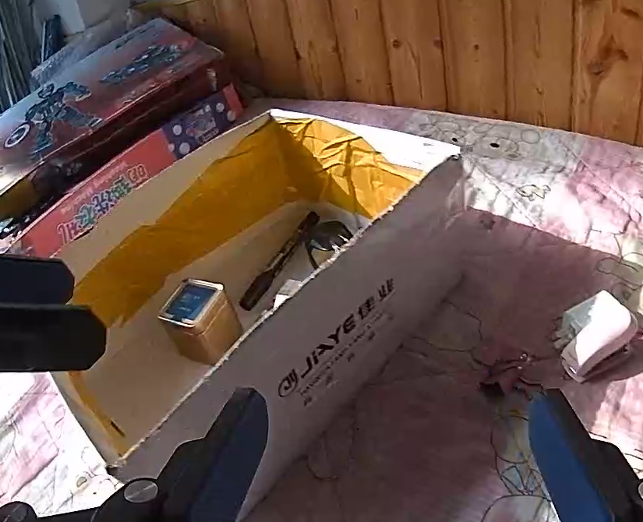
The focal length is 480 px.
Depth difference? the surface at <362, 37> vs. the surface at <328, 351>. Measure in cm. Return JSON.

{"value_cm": 35.3}

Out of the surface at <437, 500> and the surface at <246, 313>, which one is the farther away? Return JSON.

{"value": "surface at <246, 313>"}

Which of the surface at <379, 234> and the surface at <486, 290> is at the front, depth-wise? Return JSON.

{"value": "surface at <379, 234>"}

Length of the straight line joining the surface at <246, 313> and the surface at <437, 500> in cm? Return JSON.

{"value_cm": 23.2}

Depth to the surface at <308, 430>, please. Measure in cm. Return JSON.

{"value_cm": 30.7}

